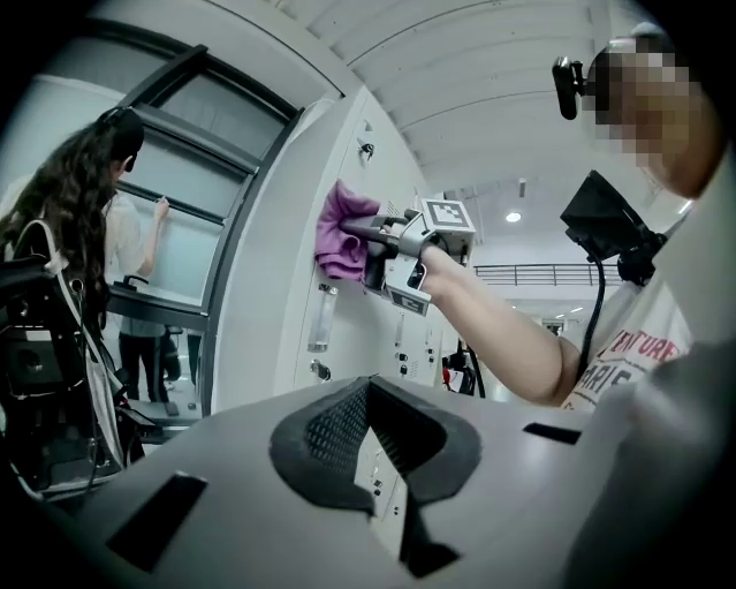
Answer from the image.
<question>Is the point at 491,319 or is the locker bank @ 281,299 the farther one from the camera?</question>
<answer>Of the point at 491,319 and the locker bank @ 281,299, the one with the larger depth is the locker bank @ 281,299.</answer>
<question>Is the point at 423,205 or is the cloth @ 342,234 the farther one from the camera?</question>
<answer>Of the point at 423,205 and the cloth @ 342,234, the one with the larger depth is the cloth @ 342,234.</answer>
<question>Is the point at 333,140 or is the point at 464,364 the farther one from the camera?</question>
<answer>Of the point at 333,140 and the point at 464,364, the one with the larger depth is the point at 464,364.</answer>
<question>Is the point at 429,409 or is the point at 422,238 the farther one from the camera?</question>
<answer>Of the point at 429,409 and the point at 422,238, the one with the larger depth is the point at 422,238.</answer>
<question>depth from camera for the point at 378,255
I need it in centimeters.</question>
<answer>The distance between the lens and the point at 378,255 is 26.4cm.</answer>
<question>Measure the locker bank @ 281,299 to the point at 423,205, straight line. I need it in centimeters.</question>
<answer>Straight-line distance, the locker bank @ 281,299 to the point at 423,205: 24.1cm.</answer>
<question>Measure the point at 429,409 to the cloth @ 342,234, straight line. I need it in centimeters.</question>
<answer>The distance separating the point at 429,409 and the cloth @ 342,234 is roughly 24.4cm.</answer>
<question>distance the point at 333,140 and the point at 464,364
I need it in centimeters.</question>
<answer>The Euclidean distance from the point at 333,140 to the point at 464,364 measures 284.1cm.</answer>
